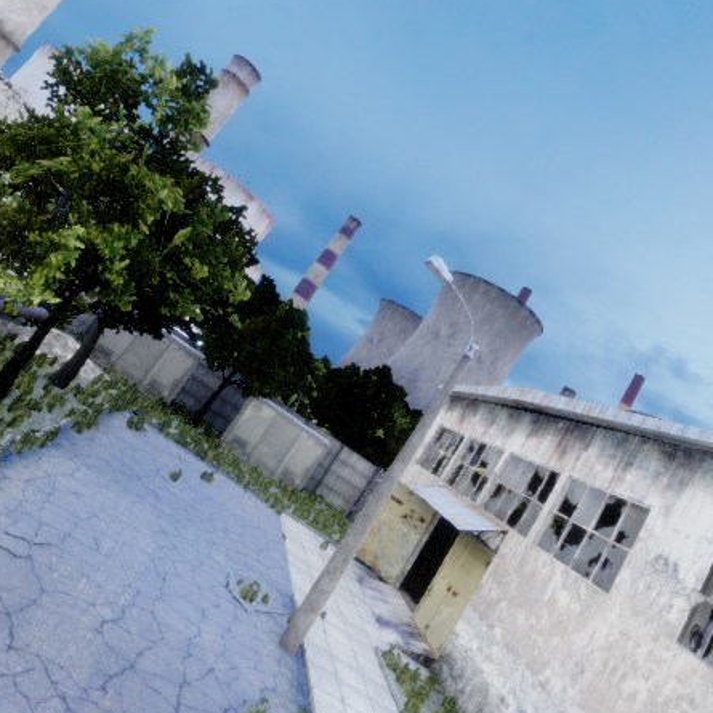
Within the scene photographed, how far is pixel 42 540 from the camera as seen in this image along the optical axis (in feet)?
34.7

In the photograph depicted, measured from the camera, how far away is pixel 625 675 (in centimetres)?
1282

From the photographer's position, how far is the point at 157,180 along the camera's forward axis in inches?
433

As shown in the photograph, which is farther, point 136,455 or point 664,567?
point 136,455

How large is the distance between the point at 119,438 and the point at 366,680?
11630 millimetres

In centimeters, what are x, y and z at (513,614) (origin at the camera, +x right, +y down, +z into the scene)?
(480, 776, 1675)

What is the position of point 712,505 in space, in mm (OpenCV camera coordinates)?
(8823, 3605, 13291)

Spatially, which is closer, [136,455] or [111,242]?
[111,242]

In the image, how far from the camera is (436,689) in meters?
17.4

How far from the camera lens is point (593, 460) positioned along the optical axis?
1740cm

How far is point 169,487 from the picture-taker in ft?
59.6

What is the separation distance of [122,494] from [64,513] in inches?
120

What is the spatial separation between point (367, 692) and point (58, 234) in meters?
13.2

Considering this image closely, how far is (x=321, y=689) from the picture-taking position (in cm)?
1271

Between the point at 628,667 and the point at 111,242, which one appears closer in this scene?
the point at 111,242

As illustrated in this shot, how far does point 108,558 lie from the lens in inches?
460

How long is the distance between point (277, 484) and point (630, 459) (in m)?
18.9

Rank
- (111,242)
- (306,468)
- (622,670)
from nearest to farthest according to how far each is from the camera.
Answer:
(111,242)
(622,670)
(306,468)

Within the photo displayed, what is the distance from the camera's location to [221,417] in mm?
33284

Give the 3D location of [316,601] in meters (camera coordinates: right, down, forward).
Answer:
(-0.99, 5.90, 13.36)

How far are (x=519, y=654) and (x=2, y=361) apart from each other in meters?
18.9

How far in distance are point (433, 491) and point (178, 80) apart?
19.4 meters

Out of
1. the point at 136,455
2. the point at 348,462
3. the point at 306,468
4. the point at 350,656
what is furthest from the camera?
the point at 348,462
